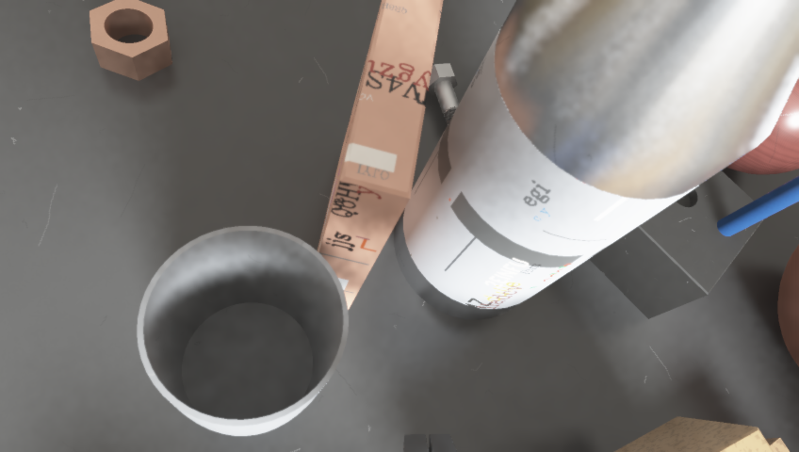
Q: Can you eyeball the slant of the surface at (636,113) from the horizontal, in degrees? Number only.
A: 64
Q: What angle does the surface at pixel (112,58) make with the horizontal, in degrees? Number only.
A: 90
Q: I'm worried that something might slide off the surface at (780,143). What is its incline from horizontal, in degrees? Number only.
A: 77
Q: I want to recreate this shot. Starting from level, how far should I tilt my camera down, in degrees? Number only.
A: 62
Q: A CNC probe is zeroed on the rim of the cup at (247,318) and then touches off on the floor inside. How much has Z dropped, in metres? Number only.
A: 0.055
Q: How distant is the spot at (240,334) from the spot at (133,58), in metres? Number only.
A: 0.109
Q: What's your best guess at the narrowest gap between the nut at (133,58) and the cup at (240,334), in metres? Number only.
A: 0.096
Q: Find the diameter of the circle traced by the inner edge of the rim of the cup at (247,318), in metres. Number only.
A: 0.044
